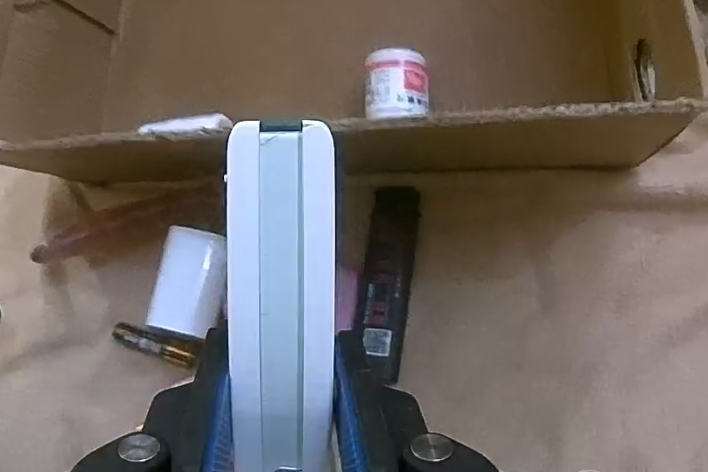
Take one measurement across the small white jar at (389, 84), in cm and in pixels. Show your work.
Actual span: about 2.7 cm
Opposite edges: (365, 84), (429, 84)
Span in the image = 429 - 365 = 64 px
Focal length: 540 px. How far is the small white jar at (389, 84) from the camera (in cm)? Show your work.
Depth = focal length * actual span / span in the image = 540 * 2.7 / 64 = 22.8 cm
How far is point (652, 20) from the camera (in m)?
0.135
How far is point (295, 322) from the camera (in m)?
0.096
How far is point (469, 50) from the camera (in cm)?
22.6
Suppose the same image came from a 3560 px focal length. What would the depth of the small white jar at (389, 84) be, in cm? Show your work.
Depth = focal length * actual span / span in the image = 3560 * 2.7 / 64 = 150.2 cm
